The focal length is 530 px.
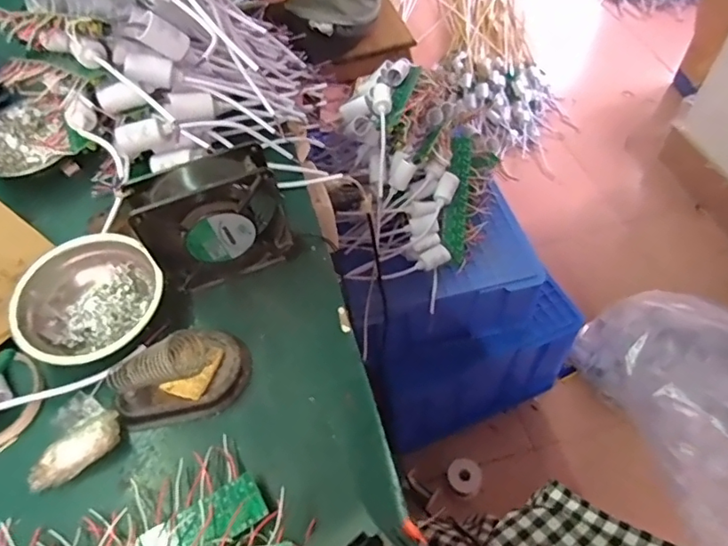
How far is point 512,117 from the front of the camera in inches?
75.03

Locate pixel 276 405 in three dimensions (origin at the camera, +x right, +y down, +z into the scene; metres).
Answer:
(-0.073, 0.110, 0.439)

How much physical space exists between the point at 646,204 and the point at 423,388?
1.09 meters

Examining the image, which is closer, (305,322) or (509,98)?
(305,322)

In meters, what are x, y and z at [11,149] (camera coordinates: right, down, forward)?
(-0.399, -0.139, 0.596)

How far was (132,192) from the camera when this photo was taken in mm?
434

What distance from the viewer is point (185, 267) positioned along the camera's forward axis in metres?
0.49

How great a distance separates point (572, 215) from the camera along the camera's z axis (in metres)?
1.74

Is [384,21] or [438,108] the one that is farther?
[384,21]

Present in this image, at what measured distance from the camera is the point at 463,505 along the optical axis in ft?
3.79

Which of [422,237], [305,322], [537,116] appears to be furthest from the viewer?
[537,116]

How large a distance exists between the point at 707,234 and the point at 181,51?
1.64 m

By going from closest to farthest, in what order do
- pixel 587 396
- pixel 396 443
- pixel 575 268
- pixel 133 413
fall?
1. pixel 133 413
2. pixel 396 443
3. pixel 587 396
4. pixel 575 268

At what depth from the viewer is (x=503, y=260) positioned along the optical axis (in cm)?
91.9

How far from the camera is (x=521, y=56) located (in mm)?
2132

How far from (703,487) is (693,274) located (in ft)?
3.26

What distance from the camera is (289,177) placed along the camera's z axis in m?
0.59

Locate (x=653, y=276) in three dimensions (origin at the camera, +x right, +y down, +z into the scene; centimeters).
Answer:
(89.6, 1.0, 165.7)

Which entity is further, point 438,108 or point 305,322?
point 438,108

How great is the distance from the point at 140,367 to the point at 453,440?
0.96 meters

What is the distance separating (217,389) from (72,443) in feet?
0.37

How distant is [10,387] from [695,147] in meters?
1.81

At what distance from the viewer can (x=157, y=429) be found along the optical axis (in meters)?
0.43
